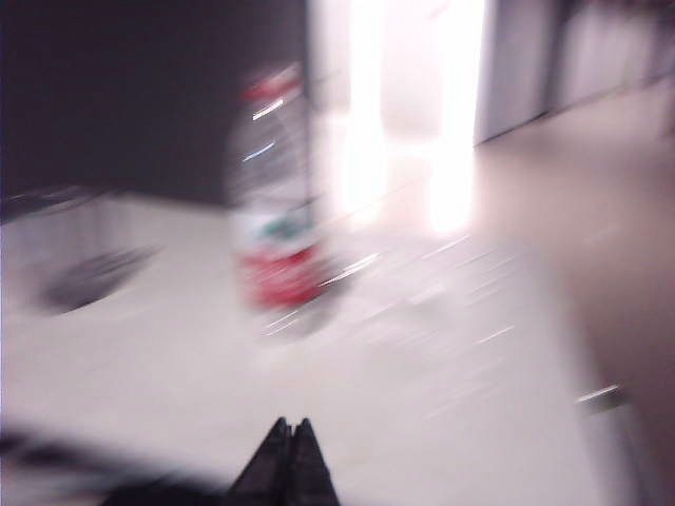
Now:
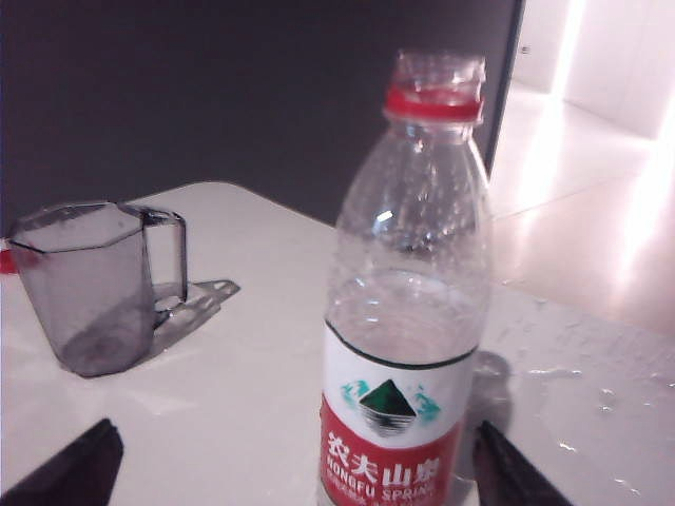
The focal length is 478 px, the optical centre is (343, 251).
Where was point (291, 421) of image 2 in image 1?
[212, 310]
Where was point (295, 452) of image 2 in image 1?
[221, 321]
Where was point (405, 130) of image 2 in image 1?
[260, 105]
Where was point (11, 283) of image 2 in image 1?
out of view
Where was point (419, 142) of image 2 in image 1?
[267, 109]
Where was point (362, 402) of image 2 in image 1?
[262, 239]
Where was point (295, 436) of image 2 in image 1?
[218, 316]
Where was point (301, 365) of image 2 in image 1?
[208, 286]
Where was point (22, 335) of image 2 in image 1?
out of view
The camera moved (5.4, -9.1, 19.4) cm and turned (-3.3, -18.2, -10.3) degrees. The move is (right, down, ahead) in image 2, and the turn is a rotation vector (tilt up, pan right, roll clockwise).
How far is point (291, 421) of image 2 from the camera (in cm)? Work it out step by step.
Same point in image 1: (212, 310)
Lens distortion: small
With the camera's turn undone = (212, 310) rotated by (3.3, 18.2, 10.3) degrees = (361, 271)
Parallax in y = 271 - 421 = -150 px
Pixels from centre = 271 - 251 = 20 px
Depth = (focal length * move down - pixels from centre * move ahead) / parallax = (478 * (-9.1) - 20 * 19.4) / (-150) = (-4349.8 - 388) / (-150) = -4737.8 / (-150) = 31.6 cm
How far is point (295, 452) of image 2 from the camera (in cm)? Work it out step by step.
Same point in image 1: (221, 321)
Lens distortion: small
With the camera's turn undone = (221, 321) rotated by (3.3, 18.2, 10.3) degrees = (367, 283)
Parallax in y = 283 - 452 = -169 px
Pixels from centre = 283 - 251 = 32 px
Depth = (focal length * move down - pixels from centre * move ahead) / parallax = (478 * (-9.1) - 32 * 19.4) / (-169) = (-4349.8 - 620.8) / (-169) = -4970.6 / (-169) = 29.4 cm
